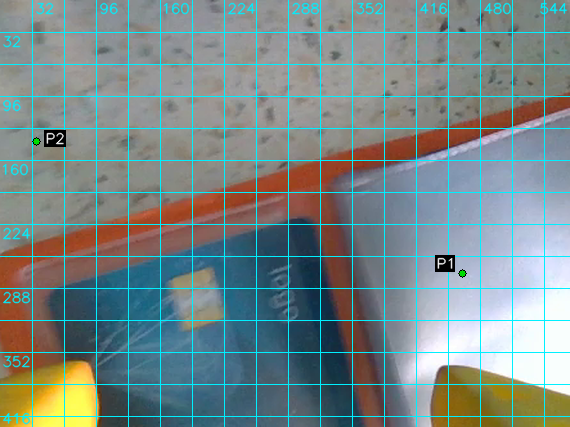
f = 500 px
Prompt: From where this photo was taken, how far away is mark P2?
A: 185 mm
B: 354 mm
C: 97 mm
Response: C

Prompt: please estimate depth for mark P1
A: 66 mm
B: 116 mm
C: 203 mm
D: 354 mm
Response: B

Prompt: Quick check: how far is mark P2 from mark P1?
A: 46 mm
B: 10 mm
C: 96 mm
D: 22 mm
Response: C

